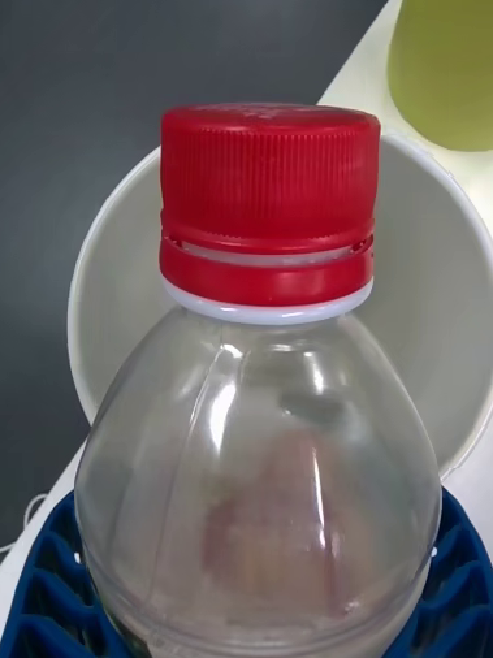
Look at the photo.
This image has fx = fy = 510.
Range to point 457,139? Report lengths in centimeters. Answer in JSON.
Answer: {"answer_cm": 44.2}
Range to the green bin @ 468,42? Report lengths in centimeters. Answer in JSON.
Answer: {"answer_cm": 30.8}
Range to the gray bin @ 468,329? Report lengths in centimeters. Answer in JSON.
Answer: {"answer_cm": 26.1}
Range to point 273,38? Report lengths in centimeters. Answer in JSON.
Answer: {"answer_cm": 123.0}
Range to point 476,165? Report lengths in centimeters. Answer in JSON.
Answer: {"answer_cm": 46.8}
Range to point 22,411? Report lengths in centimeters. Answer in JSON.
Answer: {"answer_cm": 119.6}
